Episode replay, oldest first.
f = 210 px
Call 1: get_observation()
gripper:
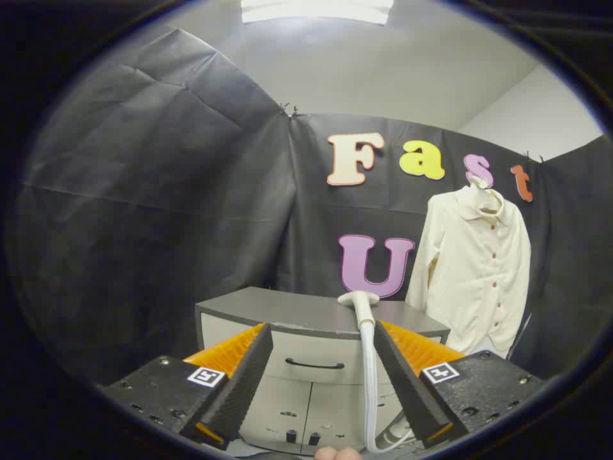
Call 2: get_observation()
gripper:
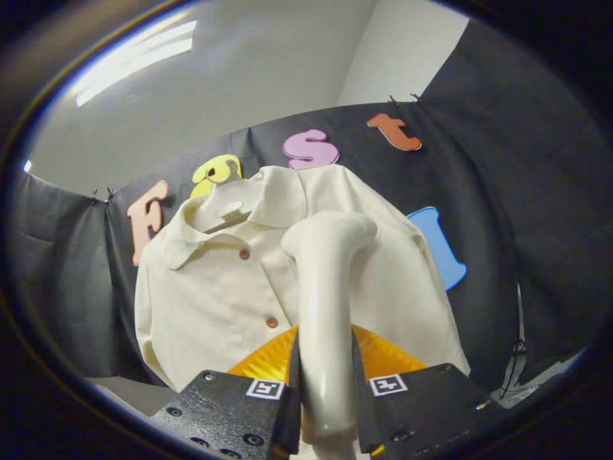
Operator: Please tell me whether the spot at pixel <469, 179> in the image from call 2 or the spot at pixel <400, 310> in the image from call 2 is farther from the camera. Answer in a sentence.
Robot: Out of the spot at pixel <469, 179> in the image from call 2 and the spot at pixel <400, 310> in the image from call 2, the one further from the camera is the spot at pixel <469, 179> in the image from call 2.
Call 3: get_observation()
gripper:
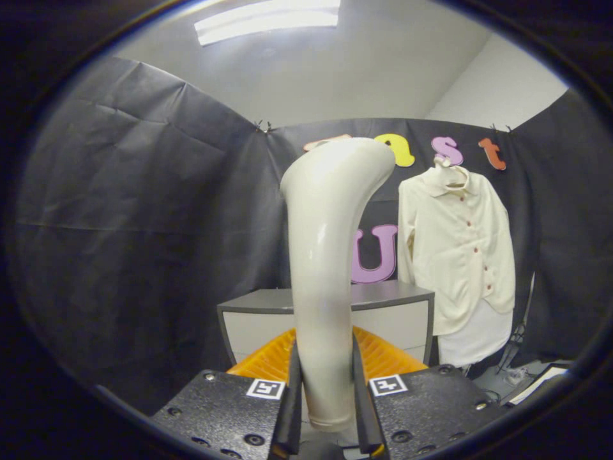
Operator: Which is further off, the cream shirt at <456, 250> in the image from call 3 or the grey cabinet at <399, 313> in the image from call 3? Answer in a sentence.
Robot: When the cream shirt at <456, 250> in the image from call 3 and the grey cabinet at <399, 313> in the image from call 3 are compared by camera distance, the farther is the cream shirt.
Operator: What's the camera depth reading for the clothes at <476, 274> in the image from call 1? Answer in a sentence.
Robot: In camera coordinates, the clothes at <476, 274> in the image from call 1 has a depth of 411 mm.
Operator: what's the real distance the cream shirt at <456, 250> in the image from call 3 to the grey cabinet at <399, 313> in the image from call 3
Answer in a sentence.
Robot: The distance from the cream shirt at <456, 250> in the image from call 3 to the grey cabinet at <399, 313> in the image from call 3 is 312 mm.
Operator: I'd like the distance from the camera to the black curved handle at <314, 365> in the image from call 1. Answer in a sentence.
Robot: The camera depth at the black curved handle at <314, 365> in the image from call 1 is 289 mm.
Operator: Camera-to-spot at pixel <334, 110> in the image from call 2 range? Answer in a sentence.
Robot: Along the camera's viewing axis, the spot at pixel <334, 110> in the image from call 2 is 871 mm out.
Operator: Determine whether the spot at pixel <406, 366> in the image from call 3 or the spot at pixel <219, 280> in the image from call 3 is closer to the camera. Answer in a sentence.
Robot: Measured from the camera, the closer of the spot at pixel <406, 366> in the image from call 3 and the spot at pixel <219, 280> in the image from call 3 is the spot at pixel <406, 366> in the image from call 3.
